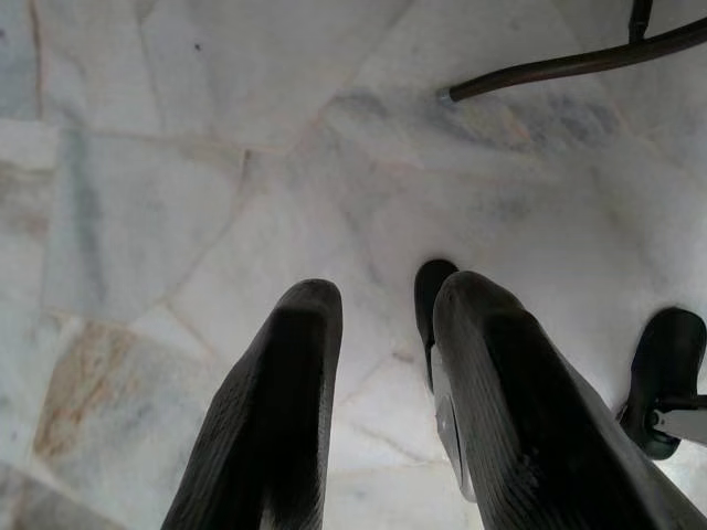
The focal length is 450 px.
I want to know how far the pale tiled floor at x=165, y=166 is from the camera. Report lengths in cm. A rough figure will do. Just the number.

75

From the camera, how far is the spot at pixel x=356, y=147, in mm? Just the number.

675

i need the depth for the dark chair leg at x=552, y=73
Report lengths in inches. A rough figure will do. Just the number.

20

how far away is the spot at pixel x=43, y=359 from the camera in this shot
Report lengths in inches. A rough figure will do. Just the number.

32

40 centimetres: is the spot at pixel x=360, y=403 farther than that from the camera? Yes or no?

yes

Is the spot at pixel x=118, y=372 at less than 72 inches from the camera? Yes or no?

yes

